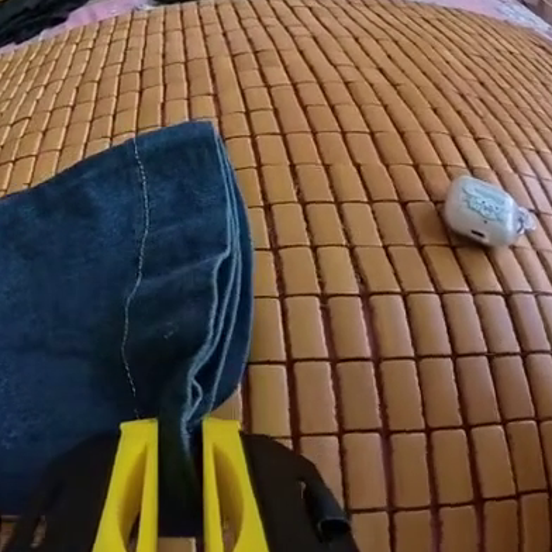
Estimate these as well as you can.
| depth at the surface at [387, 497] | 16.0 centimetres |
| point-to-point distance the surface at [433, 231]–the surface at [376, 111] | 13.2 centimetres |
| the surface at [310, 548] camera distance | 6.5 centimetres |
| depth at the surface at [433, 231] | 25.4 centimetres |
